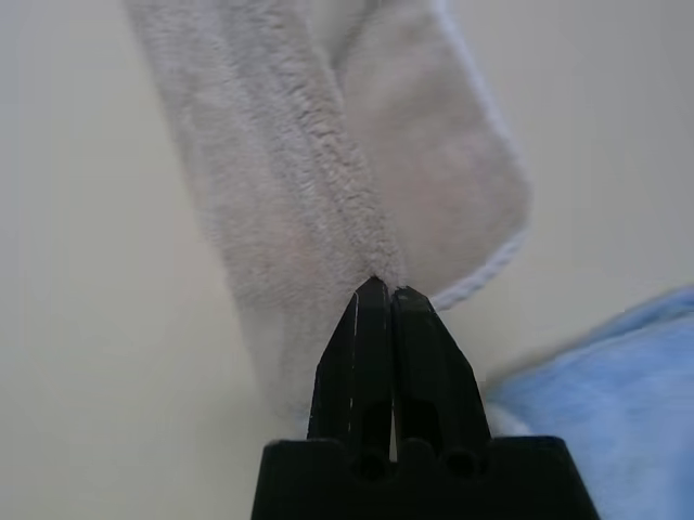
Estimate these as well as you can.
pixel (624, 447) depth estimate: 7.2 in
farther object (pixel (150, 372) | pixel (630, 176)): Pixel (630, 176)
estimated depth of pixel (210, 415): 6.6 in
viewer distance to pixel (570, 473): 2.4 in
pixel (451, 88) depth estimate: 8.4 in
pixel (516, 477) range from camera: 2.4 in
